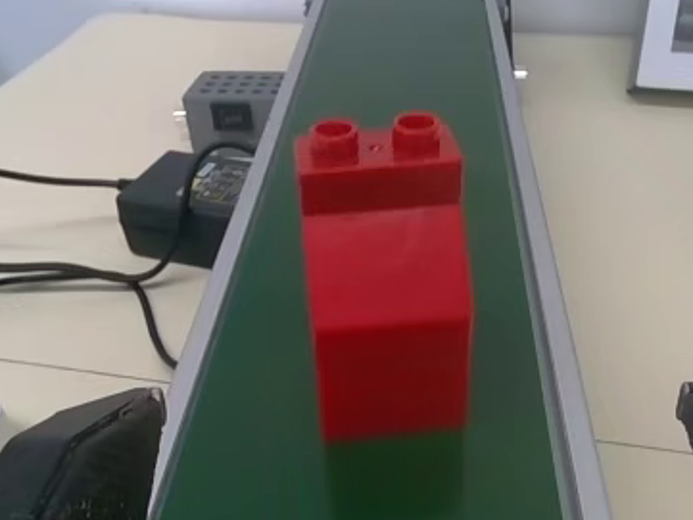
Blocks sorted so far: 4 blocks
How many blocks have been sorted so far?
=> 4 blocks
which one closer to camera, the surface at (325,229) or the surface at (185,18)? Tell me briefly.
=> The surface at (325,229), I think.
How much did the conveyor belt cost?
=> I can't tell its price from the photo.
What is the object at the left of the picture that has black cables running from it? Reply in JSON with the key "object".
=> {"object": "black power adapter"}
Which of the surface at (333,45) and the surface at (653,91) is the camera farther from? Tell me briefly.
=> That would be the surface at (653,91).
Tell me whether the surface at (181,236) is closer to the camera than the surface at (221,438). True or false?
=> False
From where the camera is, is the surface at (338,14) the more distant one compared to the small red studded block near (386,290)? True or false?
=> True
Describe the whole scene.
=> A red toy block with two studs sits on a green belt with silver metal edges, which runs across a pale tabletop. To the left are a grey box with a switch, a black box and some black cables. Dark gripper parts show at the lower edges of the view.
